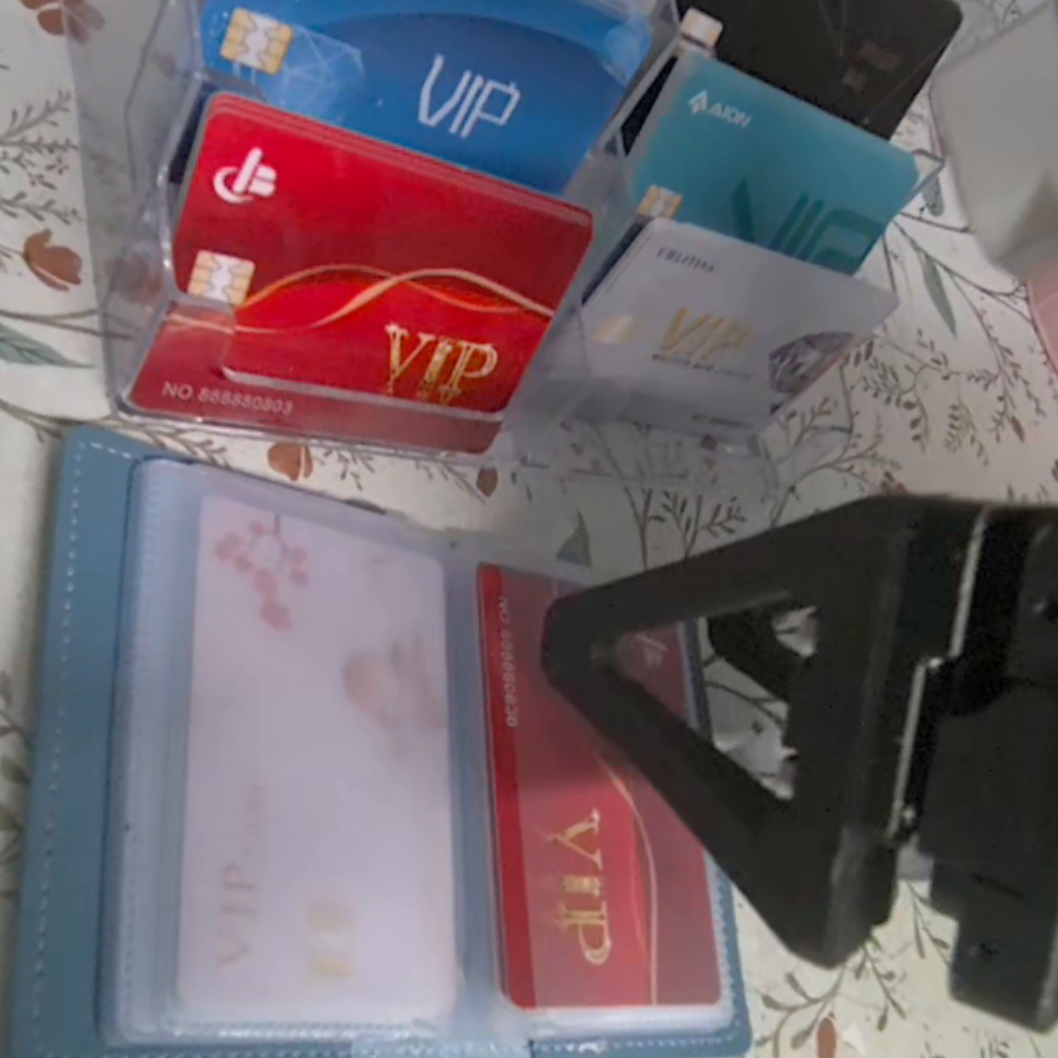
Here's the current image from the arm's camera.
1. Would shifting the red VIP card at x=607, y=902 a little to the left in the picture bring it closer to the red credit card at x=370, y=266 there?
yes
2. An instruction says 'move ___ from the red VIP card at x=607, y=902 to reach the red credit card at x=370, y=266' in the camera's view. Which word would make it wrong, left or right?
right
